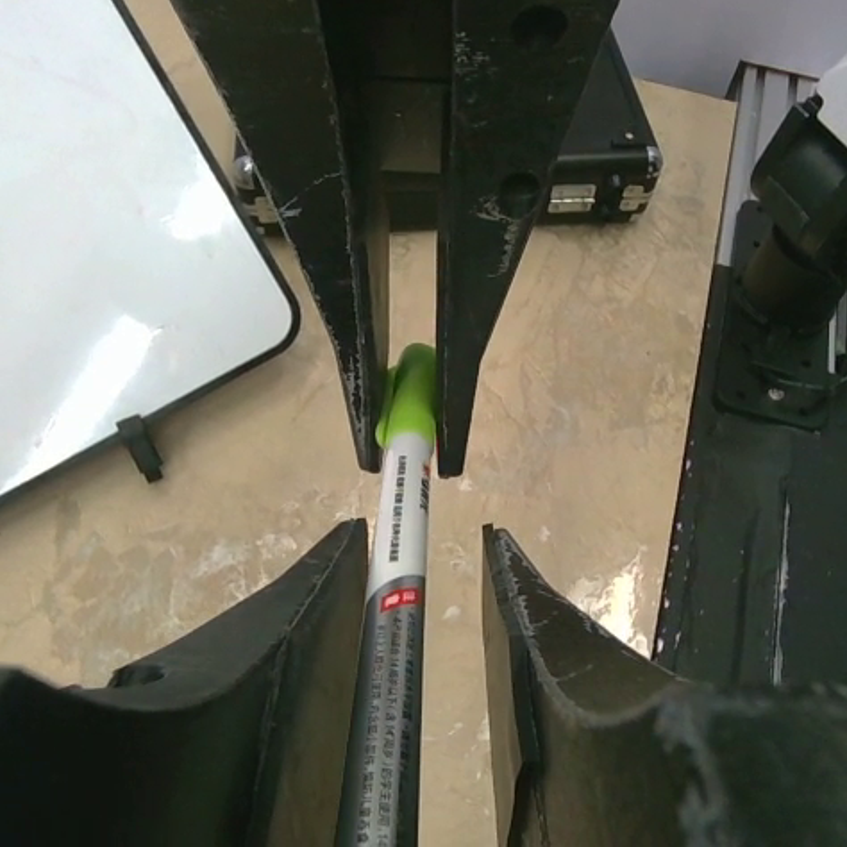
Operator: how far is the hand from the white-grey barrel at column 394, row 615 at the finger tips
No need to be exact.
Robot: 3cm.
